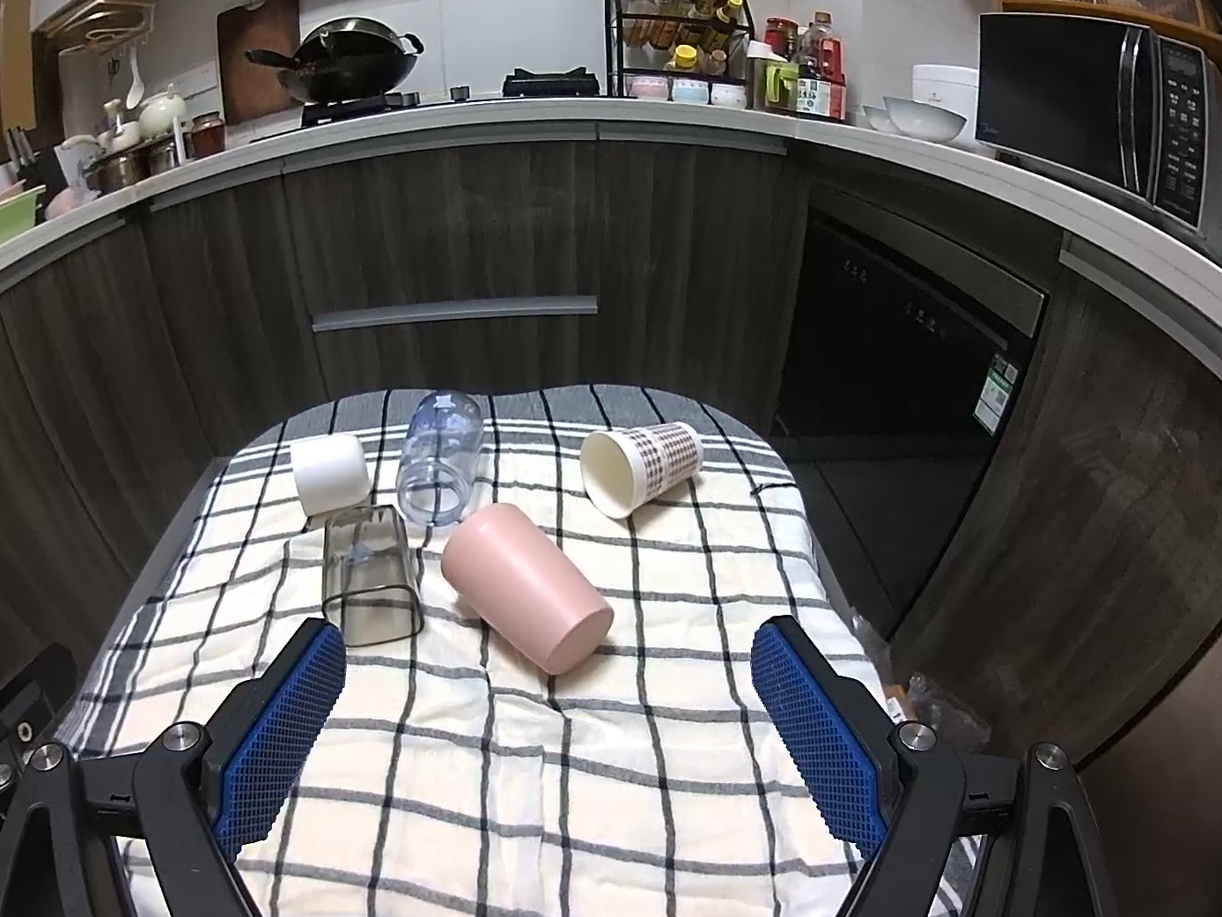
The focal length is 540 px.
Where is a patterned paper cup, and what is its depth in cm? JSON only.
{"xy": [642, 468], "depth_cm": 42.6}
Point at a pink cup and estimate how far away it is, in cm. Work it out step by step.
Position in the image: (527, 587)
Edge pixels: (461, 524), (591, 654)
Size in the image = √((591 − 461)² + (654 − 524)²) = 184 px
Physical size ≈ 12.0 cm
Depth = focal length × physical size ÷ size in the image = 540 × 12.0 ÷ 184 = 35.2 cm
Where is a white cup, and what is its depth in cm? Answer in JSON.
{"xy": [329, 475], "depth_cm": 44.3}
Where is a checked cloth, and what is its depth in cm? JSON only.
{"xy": [540, 818], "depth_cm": 26.0}
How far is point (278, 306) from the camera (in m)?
1.01
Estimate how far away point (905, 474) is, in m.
0.65
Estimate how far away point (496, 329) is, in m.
1.06
